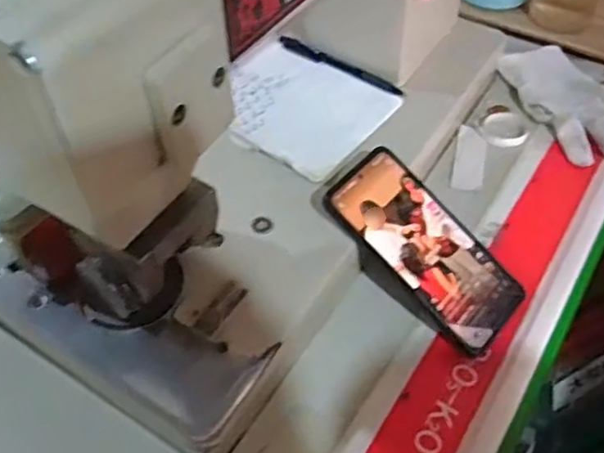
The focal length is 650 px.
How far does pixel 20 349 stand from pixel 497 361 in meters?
0.362

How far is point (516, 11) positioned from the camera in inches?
29.24

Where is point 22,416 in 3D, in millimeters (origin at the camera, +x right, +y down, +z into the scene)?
(-197, 134, 453)

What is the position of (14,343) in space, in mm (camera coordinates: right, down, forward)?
(-222, 90, 496)

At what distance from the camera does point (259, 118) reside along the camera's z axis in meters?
0.569

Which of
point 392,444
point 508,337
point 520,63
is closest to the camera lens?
point 392,444

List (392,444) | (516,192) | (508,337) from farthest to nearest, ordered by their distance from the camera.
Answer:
(516,192) → (508,337) → (392,444)

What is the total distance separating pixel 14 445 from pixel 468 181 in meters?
0.429

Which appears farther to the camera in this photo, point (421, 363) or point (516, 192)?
point (516, 192)

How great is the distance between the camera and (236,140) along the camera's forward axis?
552 millimetres

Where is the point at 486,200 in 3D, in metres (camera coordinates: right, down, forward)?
(0.166, -0.023, 0.585)

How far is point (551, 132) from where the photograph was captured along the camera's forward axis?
0.632m

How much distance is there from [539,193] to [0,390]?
1.556ft

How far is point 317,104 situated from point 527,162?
0.684 feet

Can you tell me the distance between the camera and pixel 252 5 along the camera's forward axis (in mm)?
353

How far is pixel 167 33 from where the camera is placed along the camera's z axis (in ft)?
0.998

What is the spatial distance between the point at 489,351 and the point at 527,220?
136 mm

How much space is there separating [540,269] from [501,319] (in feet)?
0.210

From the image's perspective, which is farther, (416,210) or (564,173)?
(564,173)

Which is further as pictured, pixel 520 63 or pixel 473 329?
pixel 520 63

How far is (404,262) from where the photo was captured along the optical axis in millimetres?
489

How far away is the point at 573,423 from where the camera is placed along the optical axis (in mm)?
1135

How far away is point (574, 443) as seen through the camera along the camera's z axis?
1103mm
